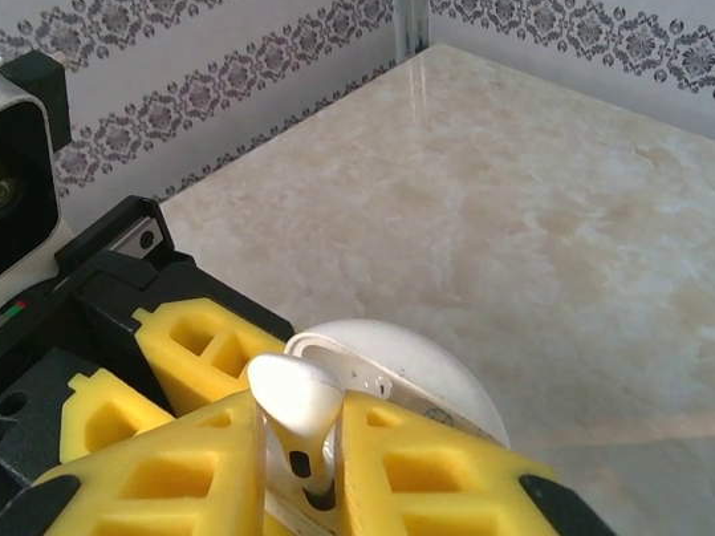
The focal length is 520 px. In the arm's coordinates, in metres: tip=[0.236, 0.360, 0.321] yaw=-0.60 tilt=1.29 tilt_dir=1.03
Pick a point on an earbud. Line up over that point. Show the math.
Earbud: pixel (300, 396)
Going straight down, the gripper lands at: (302, 420)
Gap right in the picture ≈ 0.001 m
Gap up in the picture ≈ -0.002 m
Picture right, in the arm's axes = (cos(yaw), sin(yaw)) = (cos(-0.60), sin(-0.60)) = (0.825, -0.565)
Picture up, in the arm's axes = (-sin(yaw), cos(yaw)) = (0.565, 0.825)
Move = gap right * picture right + gap up * picture up = 0.001 * (0.825, -0.565) + (-0.002) * (0.565, 0.825) = (0.000, -0.002) m
Target = tip + move = (0.236, 0.360) + (0.000, -0.002) = (0.236, 0.358) m
Distance to move = sqrt(0.000^2 + (-0.002)^2) = 0.002 m
Already lined up (within 0.02 m)? 0.002 < 0.02, so yes
